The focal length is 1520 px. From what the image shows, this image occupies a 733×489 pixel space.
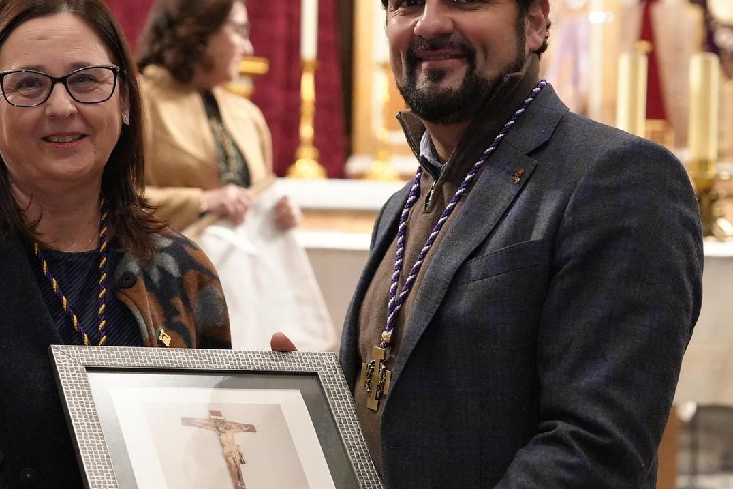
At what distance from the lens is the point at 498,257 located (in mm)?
1820

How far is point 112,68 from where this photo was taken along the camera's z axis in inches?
76.3

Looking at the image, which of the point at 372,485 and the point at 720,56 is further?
the point at 720,56

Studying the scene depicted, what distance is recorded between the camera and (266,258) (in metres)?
4.63

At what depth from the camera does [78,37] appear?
192 cm

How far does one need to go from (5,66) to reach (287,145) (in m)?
7.81

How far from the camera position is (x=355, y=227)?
6581 millimetres

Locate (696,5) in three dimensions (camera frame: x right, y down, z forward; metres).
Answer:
(2.17, -1.57, 10.24)

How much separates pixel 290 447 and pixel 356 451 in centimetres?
9

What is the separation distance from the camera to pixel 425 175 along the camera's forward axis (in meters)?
2.10

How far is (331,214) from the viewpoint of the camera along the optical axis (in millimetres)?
6546

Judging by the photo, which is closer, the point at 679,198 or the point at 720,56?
the point at 679,198

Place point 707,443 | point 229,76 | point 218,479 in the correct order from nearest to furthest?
point 218,479
point 229,76
point 707,443

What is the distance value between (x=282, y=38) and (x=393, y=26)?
25.7 feet

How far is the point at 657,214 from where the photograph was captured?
5.85 feet

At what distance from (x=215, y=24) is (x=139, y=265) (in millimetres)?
2518

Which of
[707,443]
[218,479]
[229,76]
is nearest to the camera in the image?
[218,479]

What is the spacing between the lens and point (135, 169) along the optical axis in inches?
82.3

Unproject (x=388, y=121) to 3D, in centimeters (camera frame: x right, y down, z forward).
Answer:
(14, -76, 944)

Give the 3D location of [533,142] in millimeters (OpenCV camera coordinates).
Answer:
(205, -125, 1902)

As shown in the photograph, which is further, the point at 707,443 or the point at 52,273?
the point at 707,443

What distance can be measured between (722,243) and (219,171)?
5.48 feet

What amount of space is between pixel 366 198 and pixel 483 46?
452cm
